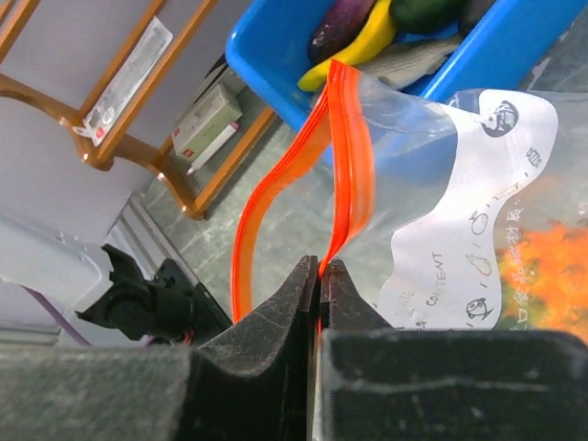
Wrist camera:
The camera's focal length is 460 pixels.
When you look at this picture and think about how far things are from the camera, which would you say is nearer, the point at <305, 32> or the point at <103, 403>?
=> The nearer one is the point at <103, 403>.
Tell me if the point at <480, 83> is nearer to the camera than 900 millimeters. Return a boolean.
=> True
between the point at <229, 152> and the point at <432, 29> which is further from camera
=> The point at <229, 152>.
